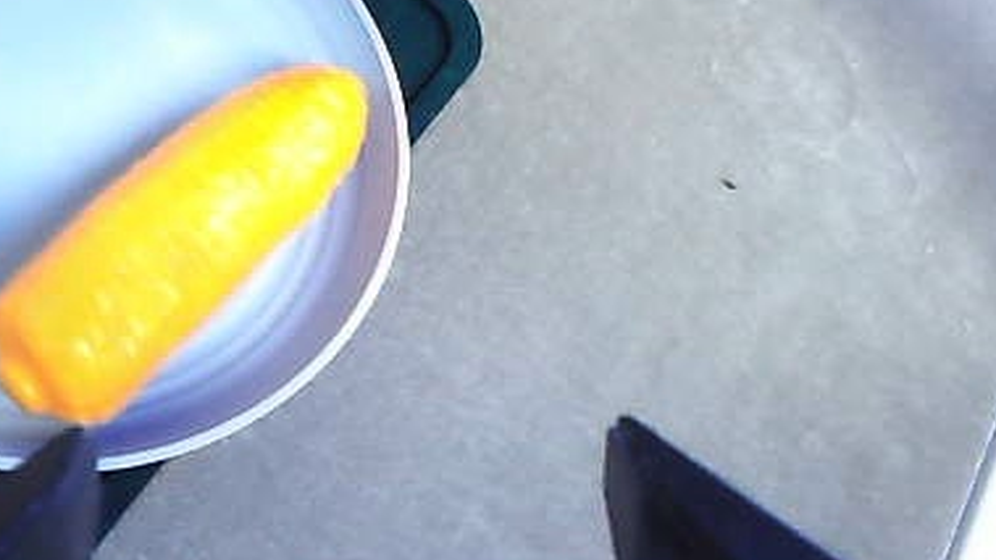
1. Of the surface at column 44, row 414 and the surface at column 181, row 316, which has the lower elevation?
the surface at column 44, row 414
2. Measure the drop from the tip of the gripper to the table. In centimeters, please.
23.3 centimetres
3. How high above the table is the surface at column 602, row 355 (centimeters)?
0.0 centimetres
